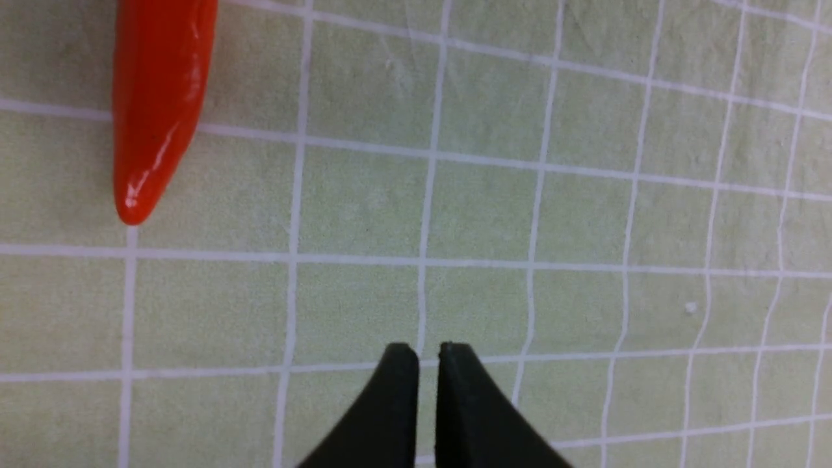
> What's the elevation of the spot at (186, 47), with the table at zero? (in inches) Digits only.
0.8
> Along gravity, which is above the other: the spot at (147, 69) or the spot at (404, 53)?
spot at (147, 69)
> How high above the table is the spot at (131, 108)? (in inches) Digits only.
0.7
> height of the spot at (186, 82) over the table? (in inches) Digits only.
0.8
